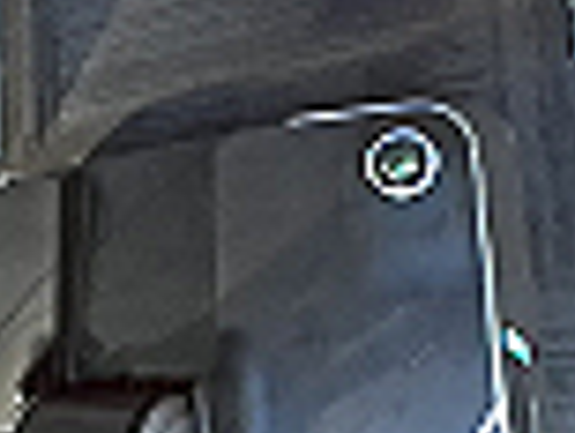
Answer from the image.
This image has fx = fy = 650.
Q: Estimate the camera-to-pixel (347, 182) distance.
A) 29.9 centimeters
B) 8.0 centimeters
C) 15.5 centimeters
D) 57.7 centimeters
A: D
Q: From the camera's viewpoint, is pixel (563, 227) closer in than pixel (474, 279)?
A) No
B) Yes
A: A
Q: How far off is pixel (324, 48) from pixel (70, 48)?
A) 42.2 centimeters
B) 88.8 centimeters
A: A
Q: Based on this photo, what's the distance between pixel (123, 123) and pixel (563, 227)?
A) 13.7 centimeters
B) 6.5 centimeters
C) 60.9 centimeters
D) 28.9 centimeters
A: C
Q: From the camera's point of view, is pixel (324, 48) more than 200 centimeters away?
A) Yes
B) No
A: B
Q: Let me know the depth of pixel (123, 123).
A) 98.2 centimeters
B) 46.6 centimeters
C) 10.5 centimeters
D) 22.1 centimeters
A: A
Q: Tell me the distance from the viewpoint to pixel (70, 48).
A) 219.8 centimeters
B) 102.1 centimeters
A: B
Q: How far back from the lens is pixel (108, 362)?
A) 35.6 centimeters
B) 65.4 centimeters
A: B
